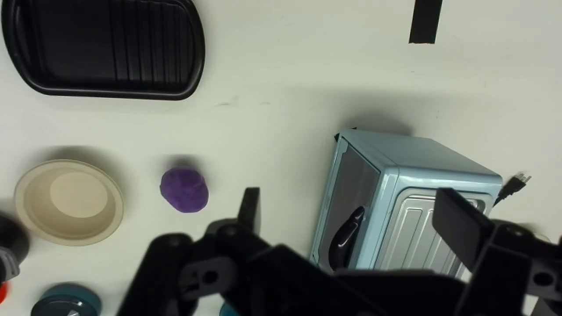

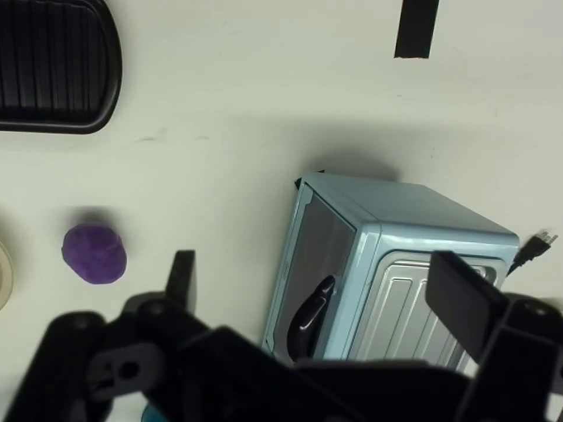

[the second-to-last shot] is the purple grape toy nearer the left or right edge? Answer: left
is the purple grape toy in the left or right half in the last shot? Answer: left
